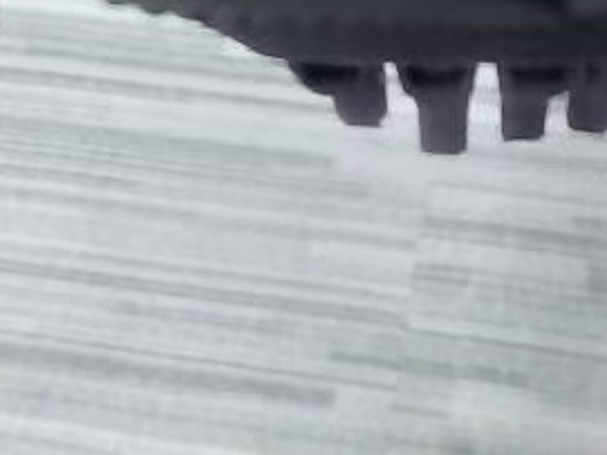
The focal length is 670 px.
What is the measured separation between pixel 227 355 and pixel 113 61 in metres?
0.310

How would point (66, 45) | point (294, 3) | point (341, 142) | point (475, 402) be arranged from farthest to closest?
point (66, 45) > point (341, 142) > point (475, 402) > point (294, 3)

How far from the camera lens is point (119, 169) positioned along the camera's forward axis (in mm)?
685

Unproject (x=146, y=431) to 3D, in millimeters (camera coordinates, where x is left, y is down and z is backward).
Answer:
(120, 167, -621)

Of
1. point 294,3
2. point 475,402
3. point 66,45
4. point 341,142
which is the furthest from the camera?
point 66,45

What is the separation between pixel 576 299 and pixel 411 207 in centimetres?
16.8

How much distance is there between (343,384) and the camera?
0.581 m

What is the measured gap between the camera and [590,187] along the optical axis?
55.1 cm

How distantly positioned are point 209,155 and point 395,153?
0.565 feet

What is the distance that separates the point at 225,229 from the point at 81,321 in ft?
0.458

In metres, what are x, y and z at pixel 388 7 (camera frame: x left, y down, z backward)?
(-0.007, -0.018, -0.055)

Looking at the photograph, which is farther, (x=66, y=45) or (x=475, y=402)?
(x=66, y=45)

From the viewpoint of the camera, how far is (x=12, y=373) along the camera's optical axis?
0.666 m

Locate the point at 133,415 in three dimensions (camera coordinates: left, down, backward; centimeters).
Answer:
(13.1, 15.5, -62.7)

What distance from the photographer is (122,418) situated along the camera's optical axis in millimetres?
630

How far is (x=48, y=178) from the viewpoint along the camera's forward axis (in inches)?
27.67

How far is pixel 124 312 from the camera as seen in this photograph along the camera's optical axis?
0.651m

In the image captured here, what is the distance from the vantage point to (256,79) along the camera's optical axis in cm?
66.9

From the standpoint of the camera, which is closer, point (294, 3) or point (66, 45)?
point (294, 3)

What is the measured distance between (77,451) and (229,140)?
285 mm

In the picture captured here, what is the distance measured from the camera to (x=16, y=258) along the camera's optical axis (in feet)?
2.268

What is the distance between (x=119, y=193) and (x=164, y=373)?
16.9 centimetres
